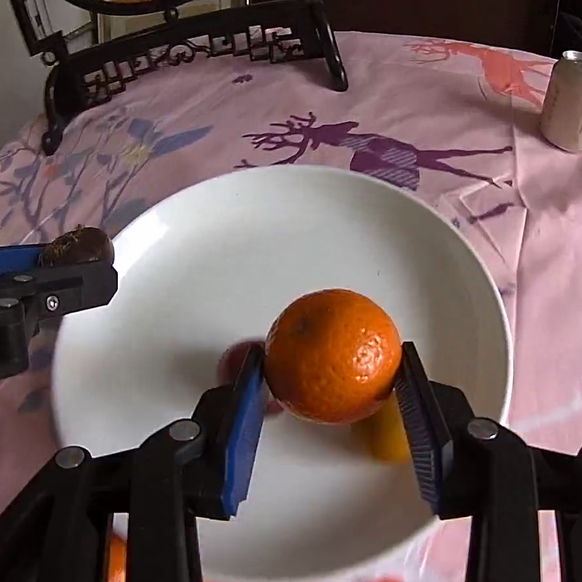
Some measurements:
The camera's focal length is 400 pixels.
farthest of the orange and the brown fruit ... brown fruit
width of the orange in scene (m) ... 0.038
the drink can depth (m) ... 0.298
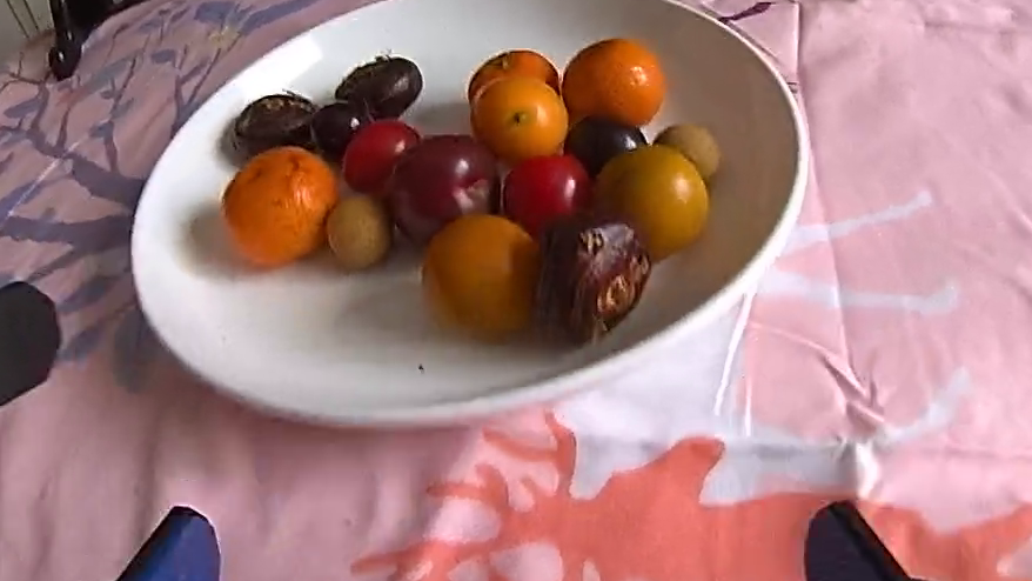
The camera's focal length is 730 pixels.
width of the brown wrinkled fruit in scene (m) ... 0.031
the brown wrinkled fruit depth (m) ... 0.199
